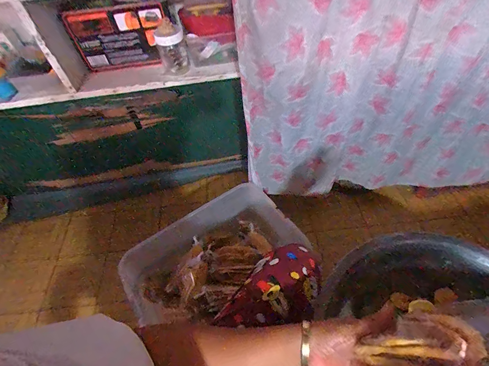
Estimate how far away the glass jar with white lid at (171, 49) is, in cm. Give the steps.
Opposite edges: (163, 17), (179, 74)
True size ≈ 15.8 cm
Size in the image = √((179 - 163)² + (74 - 17)²) = 59 px
Focal length ≈ 270 px
Distance = focal length × true size / size in the image = 270 × 15.8 / 59 = 72.3 cm
